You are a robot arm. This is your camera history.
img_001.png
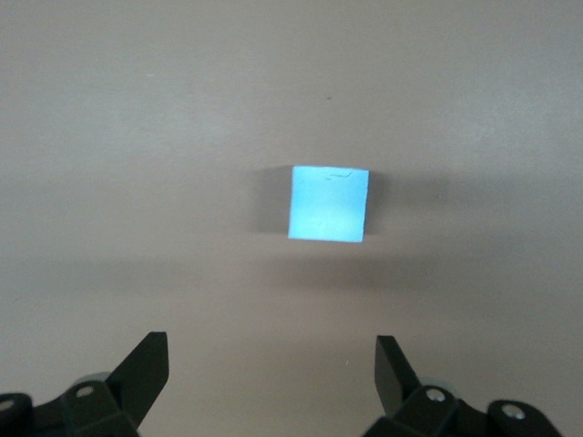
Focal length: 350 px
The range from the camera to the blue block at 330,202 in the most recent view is twenty-nine centimetres.
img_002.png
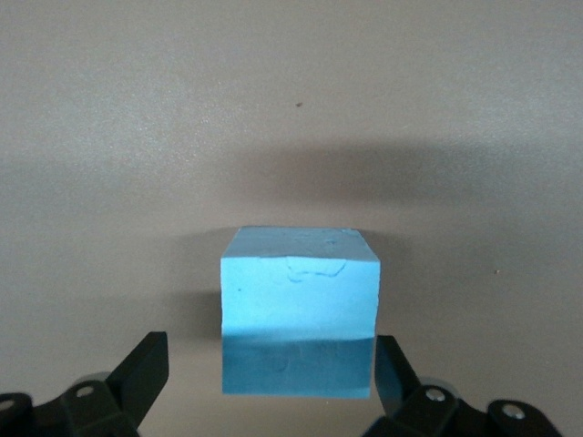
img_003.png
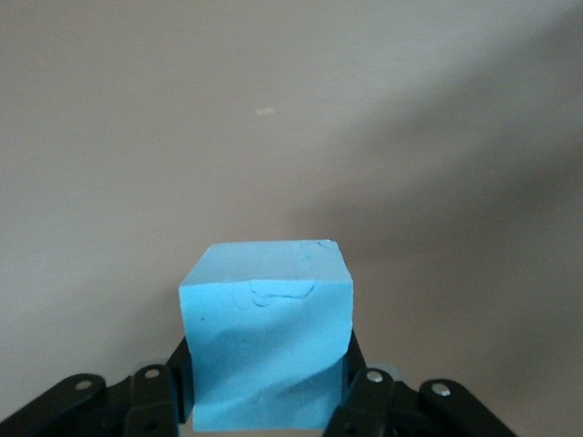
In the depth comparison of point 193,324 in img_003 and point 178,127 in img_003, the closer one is point 193,324 in img_003.
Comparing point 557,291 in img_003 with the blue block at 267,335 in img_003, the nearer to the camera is the blue block at 267,335 in img_003.
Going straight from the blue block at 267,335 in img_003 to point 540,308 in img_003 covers twenty-eight centimetres.
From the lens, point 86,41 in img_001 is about thirty-two centimetres away.
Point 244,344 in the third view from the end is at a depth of thirty-seven centimetres.
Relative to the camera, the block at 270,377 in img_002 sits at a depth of thirteen centimetres.
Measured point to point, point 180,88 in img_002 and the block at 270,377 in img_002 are fourteen centimetres apart.
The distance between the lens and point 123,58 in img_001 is thirty-three centimetres.
